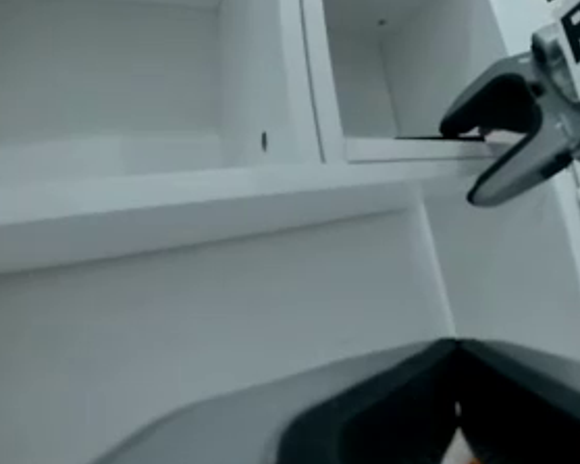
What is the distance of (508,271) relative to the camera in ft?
1.182

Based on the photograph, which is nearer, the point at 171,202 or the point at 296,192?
the point at 171,202

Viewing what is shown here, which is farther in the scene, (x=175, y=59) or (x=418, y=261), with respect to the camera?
(x=418, y=261)

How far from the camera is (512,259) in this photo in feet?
1.144

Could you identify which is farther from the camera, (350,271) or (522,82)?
(350,271)

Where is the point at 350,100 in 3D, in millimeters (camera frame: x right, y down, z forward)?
(87, -214, 488)

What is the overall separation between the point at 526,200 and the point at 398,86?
0.307 m

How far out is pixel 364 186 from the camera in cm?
20.2

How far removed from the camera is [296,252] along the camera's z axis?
436mm

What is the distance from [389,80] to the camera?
0.505 metres

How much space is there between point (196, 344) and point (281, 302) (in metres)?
0.112

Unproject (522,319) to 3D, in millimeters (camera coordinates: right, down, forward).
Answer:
(307, 138, 352)

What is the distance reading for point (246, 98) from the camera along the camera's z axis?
0.285m

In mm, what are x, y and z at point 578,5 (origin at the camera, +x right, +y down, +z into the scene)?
(172, -152, 110)

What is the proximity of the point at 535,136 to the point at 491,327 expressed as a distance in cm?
35.2

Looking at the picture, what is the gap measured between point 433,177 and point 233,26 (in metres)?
0.280

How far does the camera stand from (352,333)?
1.456ft

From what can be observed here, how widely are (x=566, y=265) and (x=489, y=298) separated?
14.2cm

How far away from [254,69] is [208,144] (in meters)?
0.188

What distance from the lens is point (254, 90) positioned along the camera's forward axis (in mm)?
256

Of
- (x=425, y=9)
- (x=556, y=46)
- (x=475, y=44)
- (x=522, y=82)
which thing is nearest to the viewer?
(x=556, y=46)

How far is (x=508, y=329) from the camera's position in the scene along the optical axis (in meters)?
0.379

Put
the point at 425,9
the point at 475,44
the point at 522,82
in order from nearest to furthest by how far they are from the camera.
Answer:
the point at 522,82
the point at 475,44
the point at 425,9
